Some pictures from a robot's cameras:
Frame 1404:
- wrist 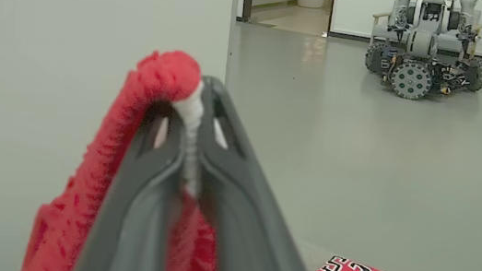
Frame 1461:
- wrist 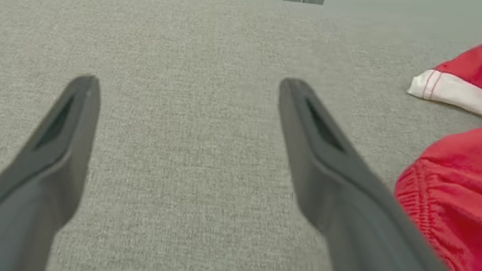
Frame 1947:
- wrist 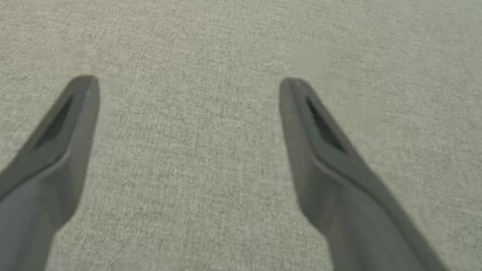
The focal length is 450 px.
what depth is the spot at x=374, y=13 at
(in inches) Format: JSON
{"estimate_in": 14.1}
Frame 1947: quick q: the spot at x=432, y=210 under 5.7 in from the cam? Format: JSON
{"estimate": false}
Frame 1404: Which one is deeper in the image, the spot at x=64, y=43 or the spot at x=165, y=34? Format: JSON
{"estimate": "spot at x=165, y=34"}
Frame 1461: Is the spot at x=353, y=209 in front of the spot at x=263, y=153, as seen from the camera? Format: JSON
{"estimate": true}
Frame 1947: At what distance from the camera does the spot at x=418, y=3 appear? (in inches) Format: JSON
{"estimate_in": 15.4}
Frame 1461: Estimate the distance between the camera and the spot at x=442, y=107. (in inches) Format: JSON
{"estimate_in": 13.9}
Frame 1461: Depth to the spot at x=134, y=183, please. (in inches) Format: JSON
{"estimate_in": 9.9}
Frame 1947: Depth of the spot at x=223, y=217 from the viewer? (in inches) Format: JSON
{"estimate_in": 8.1}
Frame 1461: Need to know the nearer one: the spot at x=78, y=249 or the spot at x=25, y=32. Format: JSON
{"estimate": "spot at x=78, y=249"}
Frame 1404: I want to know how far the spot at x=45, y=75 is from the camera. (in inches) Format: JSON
{"estimate_in": 25.0}
